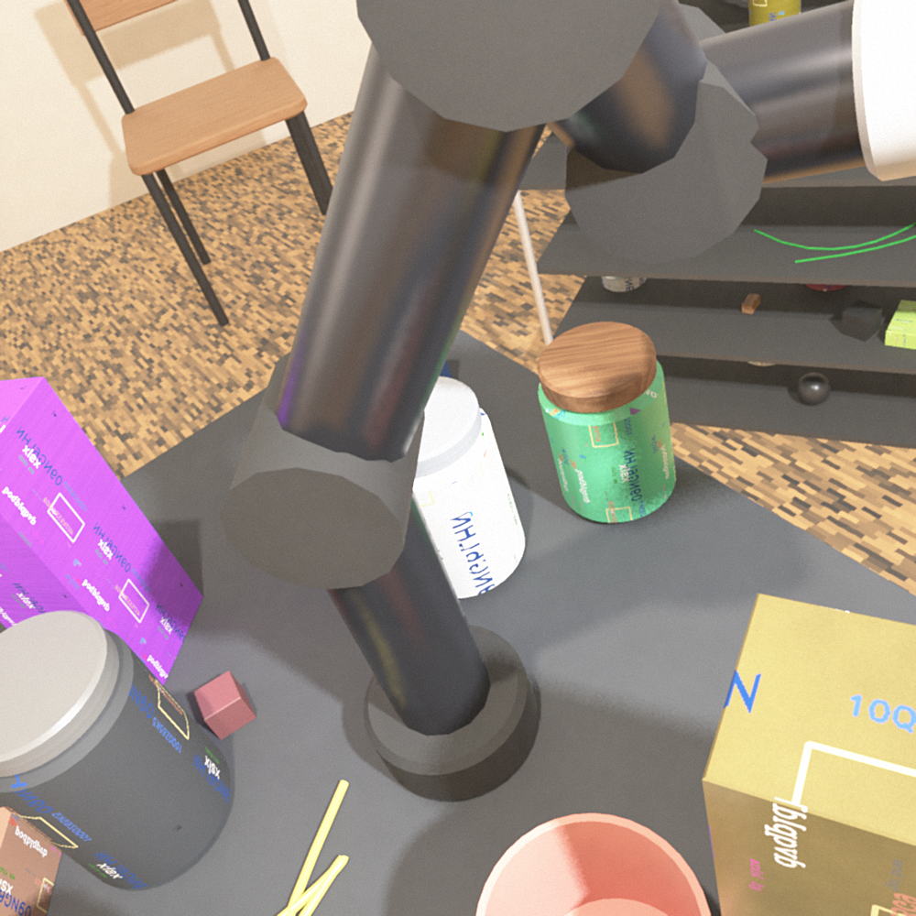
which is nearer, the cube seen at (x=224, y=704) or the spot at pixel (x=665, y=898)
spot at pixel (x=665, y=898)
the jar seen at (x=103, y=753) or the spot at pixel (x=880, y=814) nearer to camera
spot at pixel (x=880, y=814)
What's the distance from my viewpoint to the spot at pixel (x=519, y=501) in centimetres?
58.5
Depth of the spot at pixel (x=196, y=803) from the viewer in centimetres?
44.7
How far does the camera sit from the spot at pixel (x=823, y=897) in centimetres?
24.6
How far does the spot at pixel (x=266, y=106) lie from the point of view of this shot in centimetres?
209.6
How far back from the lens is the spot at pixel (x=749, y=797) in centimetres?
22.3
